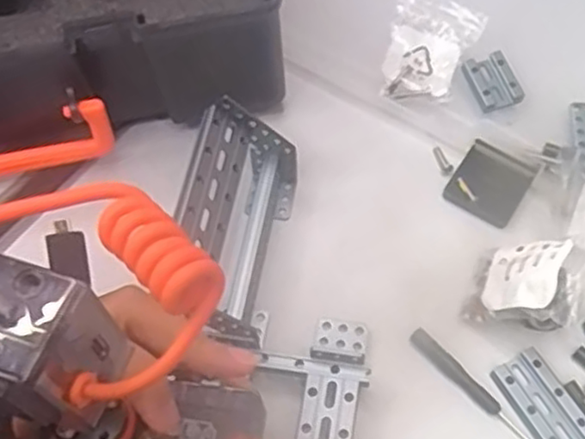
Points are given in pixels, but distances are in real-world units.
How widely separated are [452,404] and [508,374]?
0.029 meters

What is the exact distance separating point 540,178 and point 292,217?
0.134m

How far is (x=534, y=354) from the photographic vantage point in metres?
0.310

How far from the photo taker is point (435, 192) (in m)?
0.365

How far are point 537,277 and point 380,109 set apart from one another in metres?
0.136

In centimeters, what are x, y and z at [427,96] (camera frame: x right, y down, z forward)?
(7.6, -6.8, 38.5)

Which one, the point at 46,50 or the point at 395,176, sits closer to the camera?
the point at 46,50

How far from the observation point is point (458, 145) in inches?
14.71

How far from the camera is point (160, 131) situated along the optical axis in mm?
389

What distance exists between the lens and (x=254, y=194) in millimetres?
334

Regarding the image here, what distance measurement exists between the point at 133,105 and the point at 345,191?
11.9 centimetres

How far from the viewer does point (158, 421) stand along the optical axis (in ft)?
0.706

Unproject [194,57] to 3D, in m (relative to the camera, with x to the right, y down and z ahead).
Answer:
(-0.046, -0.077, 0.338)

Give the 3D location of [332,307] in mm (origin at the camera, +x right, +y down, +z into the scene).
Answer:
(20, 43, 331)

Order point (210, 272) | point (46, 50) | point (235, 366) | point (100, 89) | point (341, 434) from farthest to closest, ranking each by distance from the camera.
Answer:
point (100, 89) → point (46, 50) → point (341, 434) → point (235, 366) → point (210, 272)

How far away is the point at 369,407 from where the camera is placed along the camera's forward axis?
303 mm

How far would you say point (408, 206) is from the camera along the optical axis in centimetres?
36.3

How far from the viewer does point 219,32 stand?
12.80 inches

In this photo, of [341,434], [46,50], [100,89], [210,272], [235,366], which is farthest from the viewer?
[100,89]

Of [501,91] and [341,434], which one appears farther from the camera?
[501,91]

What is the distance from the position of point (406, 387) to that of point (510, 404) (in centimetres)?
4.8

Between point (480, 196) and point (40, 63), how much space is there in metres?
0.223

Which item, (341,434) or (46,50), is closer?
(341,434)
